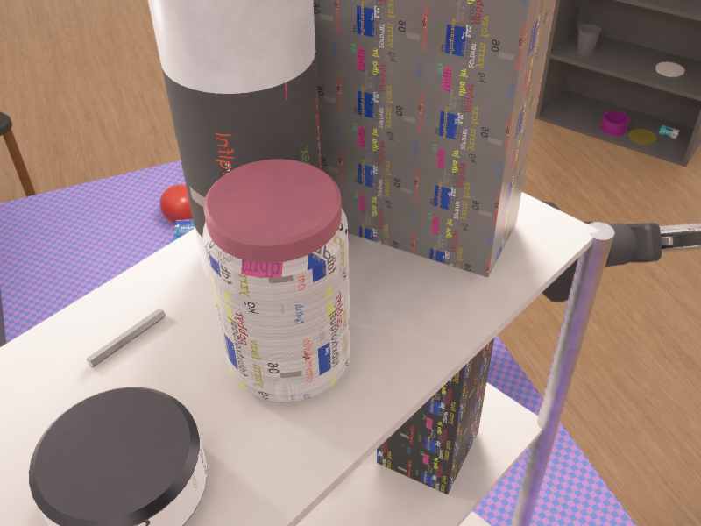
Between pixel [235, 408] and the can at [120, 462], which is at greater depth? -> Depth comparison of pixel [235, 408] and the can at [120, 462]: the farther is pixel [235, 408].
Estimate depth: pixel [230, 277]. Use inches. -> Pixel [230, 277] is at a depth of 15.1 in.
Given 25 in, is the jar at [279, 277] nearer the camera than that? (Y/N) -> Y
Pixel [179, 194] and pixel [381, 430]: which is further from the camera? -> Of pixel [179, 194] and pixel [381, 430], the camera is farther from pixel [179, 194].
Determine the distance from the can at [120, 462] to the jar at [279, 277]. Use inches. -> The direct distance between the can at [120, 462] and the jar at [279, 277] works out to 4.8 in.
Is distance camera to pixel [543, 88] smaller than 200 in? (Y/N) -> Y
For this image, determine the depth of pixel [325, 61]. Use inches. -> Measured from the camera, pixel [325, 61] is 18.5 in away.
Could you estimate how far pixel [529, 323] is from the camera, in inches? -> The photo places pixel [529, 323] at a depth of 84.7 in.
